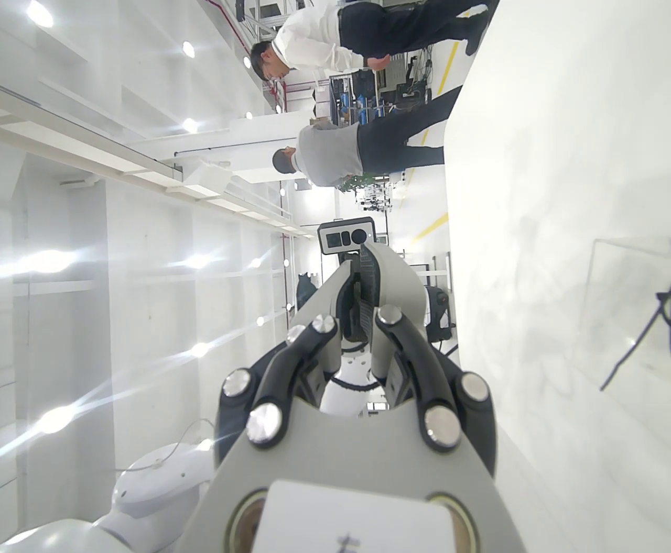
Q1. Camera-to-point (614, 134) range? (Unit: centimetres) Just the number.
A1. 16.8

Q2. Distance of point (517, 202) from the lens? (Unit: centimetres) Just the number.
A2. 29.3

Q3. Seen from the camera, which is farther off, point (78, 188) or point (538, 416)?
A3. point (78, 188)

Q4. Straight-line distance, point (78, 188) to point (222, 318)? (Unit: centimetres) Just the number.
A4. 292.9

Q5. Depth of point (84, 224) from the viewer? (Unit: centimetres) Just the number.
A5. 327.8

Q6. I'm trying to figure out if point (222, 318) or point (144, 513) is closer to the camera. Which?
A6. point (144, 513)

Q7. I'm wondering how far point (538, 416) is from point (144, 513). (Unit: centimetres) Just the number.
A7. 54.9

